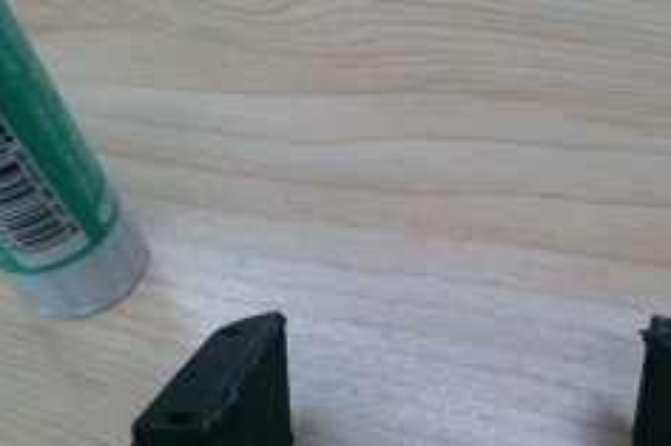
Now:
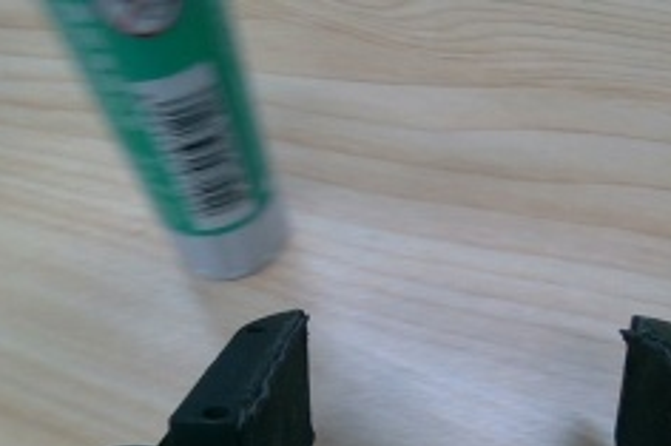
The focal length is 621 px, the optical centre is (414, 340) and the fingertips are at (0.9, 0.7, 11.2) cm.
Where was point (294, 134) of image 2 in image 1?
[158, 153]
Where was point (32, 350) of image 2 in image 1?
out of view
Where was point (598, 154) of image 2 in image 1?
[486, 163]
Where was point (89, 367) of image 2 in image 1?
out of view
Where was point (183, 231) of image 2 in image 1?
[9, 270]
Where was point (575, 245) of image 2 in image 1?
[457, 262]
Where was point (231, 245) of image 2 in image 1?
[69, 281]
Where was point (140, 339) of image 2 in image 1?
out of view
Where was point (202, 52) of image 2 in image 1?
out of view
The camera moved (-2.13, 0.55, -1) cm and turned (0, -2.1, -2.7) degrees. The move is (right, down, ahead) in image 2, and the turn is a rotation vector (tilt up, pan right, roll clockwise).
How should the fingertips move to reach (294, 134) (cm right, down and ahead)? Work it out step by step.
Match in image 1: (158, 153)
Lens distortion: small
With the camera's turn undone = (158, 153) rotated by (0, 2.1, 2.7) degrees = (193, 144)
Parallax in x = 193 − 294 = -101 px
Pixels from centre = 193 − 414 = -221 px
Depth = (focal length × move right − pixels from centre × move ahead) / parallax = (621 × (-2.13) − (-221) × (-1)) / (-101) = (-1322.73 − 221) / (-101) = -1543.73 / (-101) = 15.3 cm
Right of the camera = (x − centre x) × depth / focal length = (294 − 414) × 15.3 / 621 = -3.0 cm
Down from the camera = (y − centre y) × depth / focal length = (134 − 340) × 15.3 / 621 = -5.1 cm
From the fingertips = (right, down, depth) − fingertips = (-3.0, -5.1, 15.3) − (0.9, 0.7, 11.2) = (-3.9, -5.8, 4.1) cm
Would closing now pinch that exact spot? no
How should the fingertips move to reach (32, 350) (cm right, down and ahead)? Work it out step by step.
Match in image 1: out of view, so can't triangulate
Estimated depth ≈ 12.3 cm
Right of the camera = (x − centre x) × depth / focal length = (32 − 414) × 12.3 / 621 = -7.6 cm
Down from the camera = (y − centre y) × depth / focal length = (350 − 340) × 12.3 / 621 = 0.2 cm
From the fingertips = (right, down, depth) − fingertips = (-7.6, 0.2, 12.3) − (0.9, 0.7, 11.2) = (-8.5, -0.5, 1.1) cm
Would closing now pinch that exact spot? no
